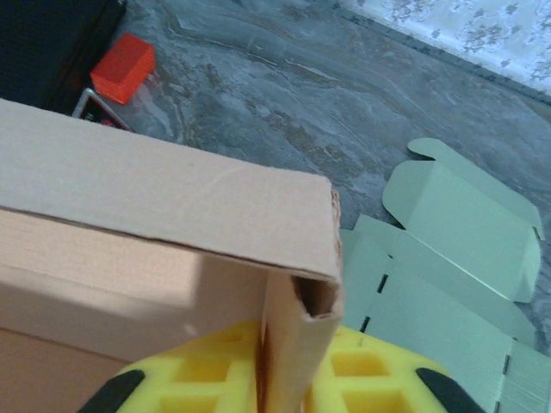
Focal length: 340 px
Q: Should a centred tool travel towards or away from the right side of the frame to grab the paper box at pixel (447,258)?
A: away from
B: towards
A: B: towards
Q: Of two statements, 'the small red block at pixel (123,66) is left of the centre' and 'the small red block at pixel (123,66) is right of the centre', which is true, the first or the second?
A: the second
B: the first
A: B: the first
